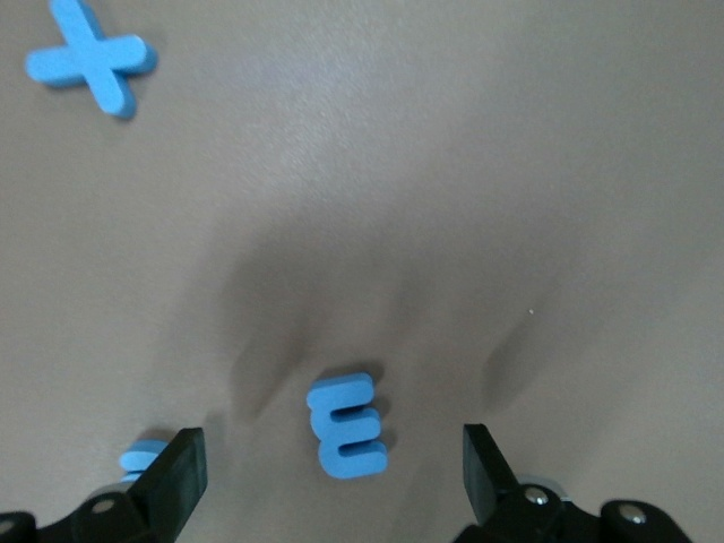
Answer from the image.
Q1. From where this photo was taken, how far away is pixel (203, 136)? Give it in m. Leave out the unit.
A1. 0.151

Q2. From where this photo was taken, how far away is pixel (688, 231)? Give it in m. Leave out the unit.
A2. 0.161

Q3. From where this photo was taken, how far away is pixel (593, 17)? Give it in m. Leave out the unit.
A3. 0.149

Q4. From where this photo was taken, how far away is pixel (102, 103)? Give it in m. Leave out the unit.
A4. 0.141

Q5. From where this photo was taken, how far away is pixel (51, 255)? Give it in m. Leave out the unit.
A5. 0.155

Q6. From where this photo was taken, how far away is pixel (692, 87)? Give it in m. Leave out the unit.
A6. 0.153

